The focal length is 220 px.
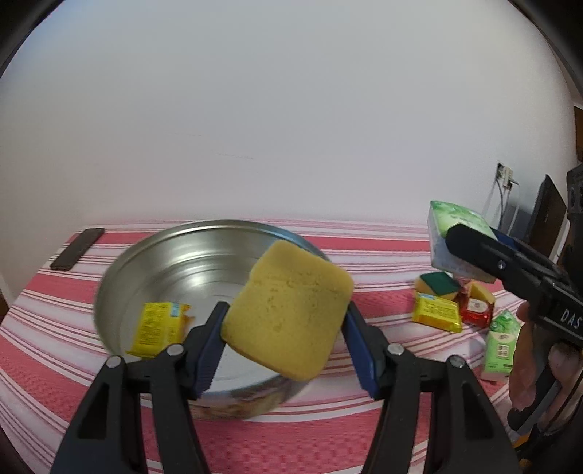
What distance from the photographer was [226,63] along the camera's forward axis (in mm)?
321

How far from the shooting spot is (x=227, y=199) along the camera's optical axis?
47.7cm

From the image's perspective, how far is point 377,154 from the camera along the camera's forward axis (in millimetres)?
467

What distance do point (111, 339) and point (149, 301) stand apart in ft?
0.251

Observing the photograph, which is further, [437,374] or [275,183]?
[275,183]

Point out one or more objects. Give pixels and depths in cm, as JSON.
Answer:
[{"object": "pan", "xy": [153, 263], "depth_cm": 26.9}, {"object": "yellow sponge", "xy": [288, 310], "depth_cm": 11.5}]

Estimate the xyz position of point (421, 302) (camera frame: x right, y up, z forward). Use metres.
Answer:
(0.187, -0.077, 0.265)

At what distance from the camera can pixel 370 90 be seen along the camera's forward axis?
0.383 metres

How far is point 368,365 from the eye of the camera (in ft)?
0.239

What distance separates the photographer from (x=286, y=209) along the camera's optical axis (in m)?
0.510

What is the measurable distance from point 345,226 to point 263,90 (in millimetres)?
350

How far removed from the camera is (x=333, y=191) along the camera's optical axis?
1.644 feet

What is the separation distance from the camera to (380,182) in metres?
0.506

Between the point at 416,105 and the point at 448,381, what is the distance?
23.52 inches

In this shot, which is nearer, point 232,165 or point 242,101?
point 242,101

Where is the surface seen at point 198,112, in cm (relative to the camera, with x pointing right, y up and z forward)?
(-17.7, 27.4, 36.9)

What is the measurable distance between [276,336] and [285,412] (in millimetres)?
110

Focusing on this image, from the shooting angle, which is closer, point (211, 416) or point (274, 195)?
point (211, 416)
